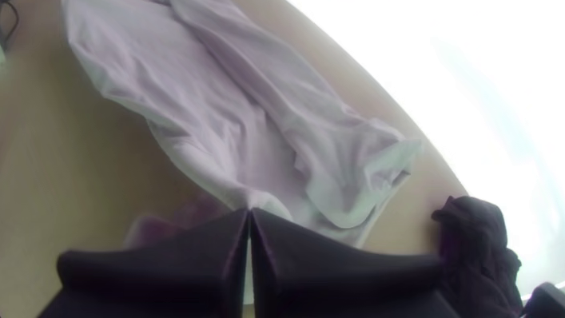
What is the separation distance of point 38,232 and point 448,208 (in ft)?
1.919

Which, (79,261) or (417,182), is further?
(417,182)

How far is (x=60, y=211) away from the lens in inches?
9.53

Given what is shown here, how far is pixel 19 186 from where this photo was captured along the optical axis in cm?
22.8

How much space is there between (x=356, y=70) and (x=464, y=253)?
41.4 cm

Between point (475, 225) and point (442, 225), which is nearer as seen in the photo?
point (475, 225)

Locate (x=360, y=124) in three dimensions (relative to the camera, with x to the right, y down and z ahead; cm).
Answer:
(11.7, -5.1, 40.1)

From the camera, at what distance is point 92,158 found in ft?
0.942

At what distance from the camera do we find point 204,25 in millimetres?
436

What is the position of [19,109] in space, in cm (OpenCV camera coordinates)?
(-39.6, -6.9, 26.7)

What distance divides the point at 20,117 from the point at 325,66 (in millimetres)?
550

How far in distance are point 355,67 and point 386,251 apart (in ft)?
1.237

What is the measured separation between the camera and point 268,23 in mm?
534

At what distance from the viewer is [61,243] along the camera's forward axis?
0.743 ft

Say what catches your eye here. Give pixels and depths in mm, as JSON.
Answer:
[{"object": "t-shirt", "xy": [186, 80], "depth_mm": 373}]

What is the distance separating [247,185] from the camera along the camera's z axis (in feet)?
1.102

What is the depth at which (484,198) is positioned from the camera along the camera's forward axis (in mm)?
544

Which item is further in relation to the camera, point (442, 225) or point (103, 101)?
point (442, 225)
